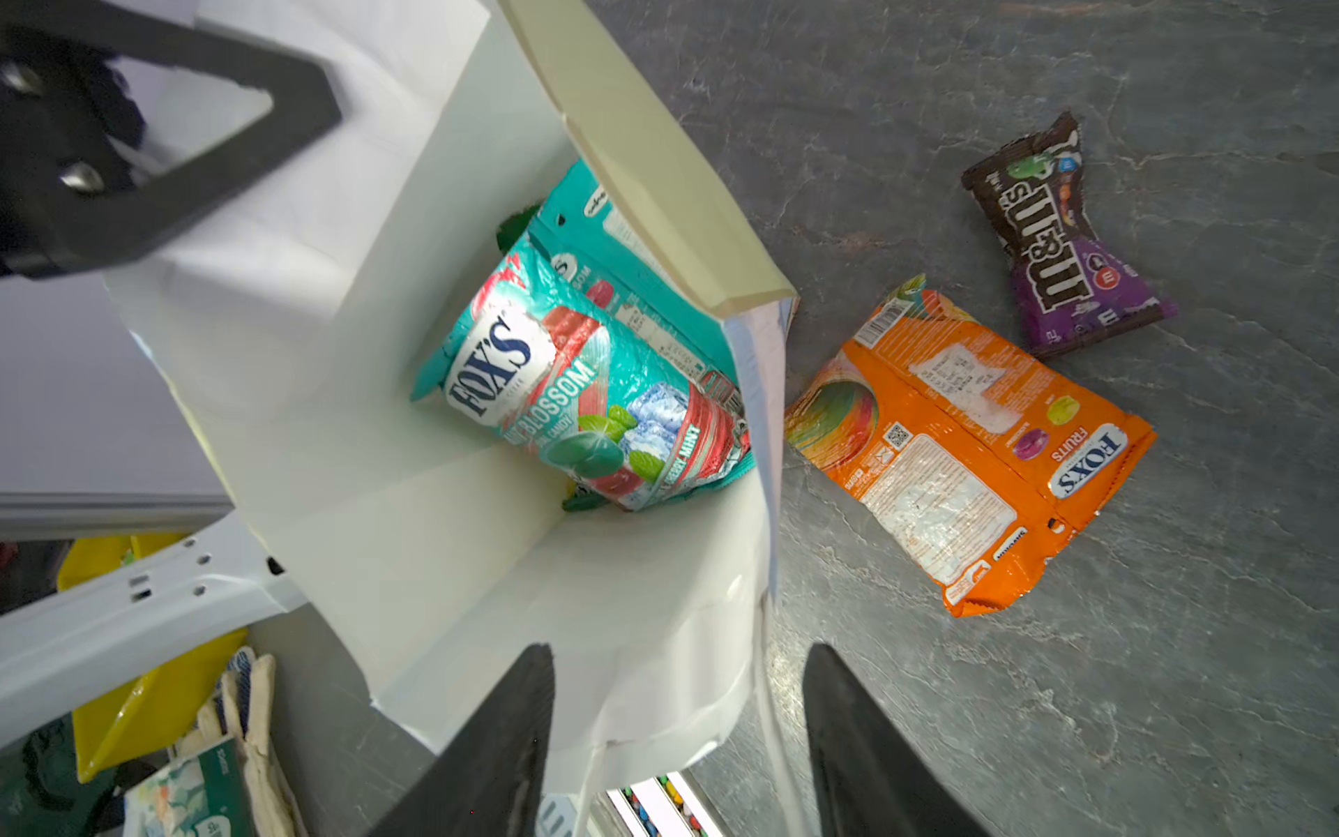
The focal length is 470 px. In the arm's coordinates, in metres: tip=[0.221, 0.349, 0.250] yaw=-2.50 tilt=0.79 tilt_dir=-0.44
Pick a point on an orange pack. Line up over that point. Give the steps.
Orange pack: at (983, 455)
Going straight down, the gripper lands at: (831, 567)
Offset right in the picture ≈ 0.086 m
Offset up in the picture ≈ 0.060 m
Picture right, in the arm's axes = (cos(yaw), sin(yaw)) = (cos(-2.50), sin(-2.50)) = (-0.801, -0.598)
Picture up, in the arm's axes = (-sin(yaw), cos(yaw)) = (0.598, -0.801)
Move = offset right × picture right + offset up × picture up = 0.086 × (-0.801, -0.598) + 0.060 × (0.598, -0.801) = (-0.033, -0.099) m
Goal = tip + move = (0.221, 0.349) + (-0.033, -0.099) = (0.188, 0.250) m
Length of the move = √((-0.033)² + (-0.099)²) = 0.104 m
Lined up to begin with (within 0.02 m)? 0.104 ≥ 0.02, so no
